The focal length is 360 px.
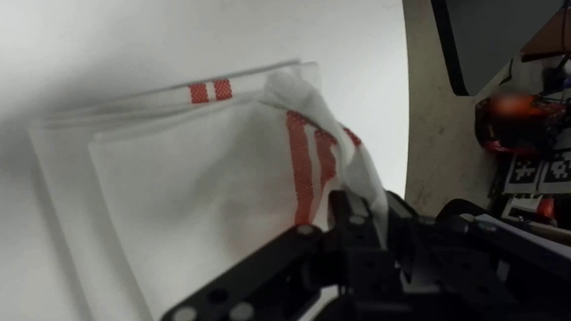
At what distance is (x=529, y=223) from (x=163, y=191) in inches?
90.35

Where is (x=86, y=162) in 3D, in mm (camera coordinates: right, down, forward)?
(-89, 1, 165)

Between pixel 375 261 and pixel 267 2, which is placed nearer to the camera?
pixel 375 261

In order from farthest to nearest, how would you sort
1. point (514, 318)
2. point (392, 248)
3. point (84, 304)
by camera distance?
point (84, 304) > point (392, 248) > point (514, 318)

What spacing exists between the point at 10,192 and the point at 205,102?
96mm

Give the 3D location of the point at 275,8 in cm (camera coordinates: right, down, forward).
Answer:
(-0.6, -9.7, 23.0)

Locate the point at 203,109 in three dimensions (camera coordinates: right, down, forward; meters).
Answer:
(-0.041, -0.026, 0.184)

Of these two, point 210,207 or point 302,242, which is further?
point 210,207

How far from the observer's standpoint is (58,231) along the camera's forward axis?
0.174 m

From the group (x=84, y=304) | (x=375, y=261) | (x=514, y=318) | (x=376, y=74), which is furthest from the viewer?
(x=376, y=74)

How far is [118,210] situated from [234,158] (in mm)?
59

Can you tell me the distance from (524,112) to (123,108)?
6.866ft

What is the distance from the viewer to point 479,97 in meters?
1.984

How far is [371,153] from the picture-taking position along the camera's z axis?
0.300 meters

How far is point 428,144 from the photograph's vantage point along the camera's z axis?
1767 mm

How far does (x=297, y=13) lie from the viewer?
0.240 m

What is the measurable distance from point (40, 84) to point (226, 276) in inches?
5.18

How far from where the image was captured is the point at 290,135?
0.560ft

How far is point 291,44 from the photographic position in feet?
0.788

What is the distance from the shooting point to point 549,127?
1.770 metres

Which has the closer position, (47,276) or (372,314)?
(372,314)

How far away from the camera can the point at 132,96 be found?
18.4 centimetres

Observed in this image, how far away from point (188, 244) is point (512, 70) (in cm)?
262.0
